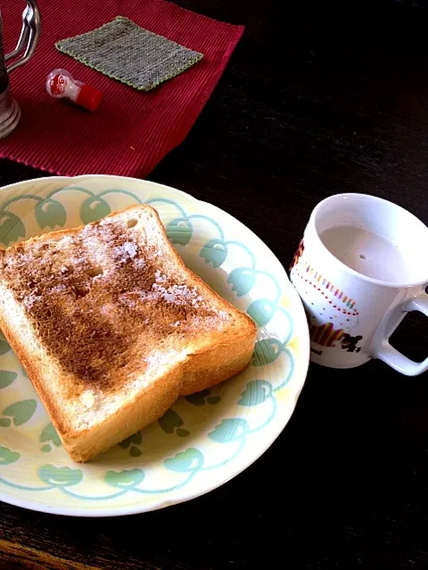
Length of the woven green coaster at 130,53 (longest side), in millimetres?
Approximately 135 mm.
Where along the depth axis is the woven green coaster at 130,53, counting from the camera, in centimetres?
It's about 82.1 cm away.
